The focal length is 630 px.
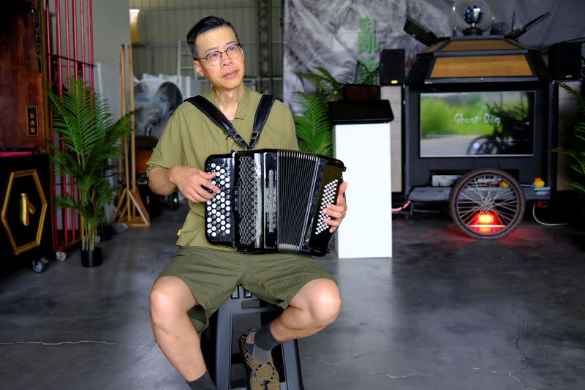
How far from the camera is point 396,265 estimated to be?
4422 millimetres

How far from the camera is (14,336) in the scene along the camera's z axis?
3.10 meters

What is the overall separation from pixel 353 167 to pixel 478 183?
1.35 meters

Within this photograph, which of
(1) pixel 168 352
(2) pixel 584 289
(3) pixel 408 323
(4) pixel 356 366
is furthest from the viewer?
(2) pixel 584 289

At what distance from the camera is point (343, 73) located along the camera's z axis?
7355mm

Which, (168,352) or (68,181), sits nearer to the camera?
(168,352)

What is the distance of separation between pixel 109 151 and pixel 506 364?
311 cm

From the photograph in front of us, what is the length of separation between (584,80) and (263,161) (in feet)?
14.8

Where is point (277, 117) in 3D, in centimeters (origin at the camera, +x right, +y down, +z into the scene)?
(-6, -29, 240)

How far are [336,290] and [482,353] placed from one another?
1.07 m

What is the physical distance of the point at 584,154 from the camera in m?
4.83

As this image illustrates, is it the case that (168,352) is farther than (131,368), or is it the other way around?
(131,368)

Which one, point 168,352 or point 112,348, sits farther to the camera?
point 112,348

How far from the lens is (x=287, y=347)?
2221 millimetres

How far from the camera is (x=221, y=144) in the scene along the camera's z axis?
2.31 m

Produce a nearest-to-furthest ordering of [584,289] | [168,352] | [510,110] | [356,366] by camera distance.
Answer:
[168,352]
[356,366]
[584,289]
[510,110]

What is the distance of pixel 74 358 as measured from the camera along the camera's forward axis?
278cm

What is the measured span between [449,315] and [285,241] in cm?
152

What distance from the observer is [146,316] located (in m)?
3.38

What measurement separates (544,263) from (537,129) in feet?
5.39

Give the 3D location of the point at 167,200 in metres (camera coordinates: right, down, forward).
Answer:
(-1.51, 0.06, 7.60)

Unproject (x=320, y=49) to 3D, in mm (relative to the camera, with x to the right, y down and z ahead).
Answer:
(331, -1711, 7414)

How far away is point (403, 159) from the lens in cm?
570
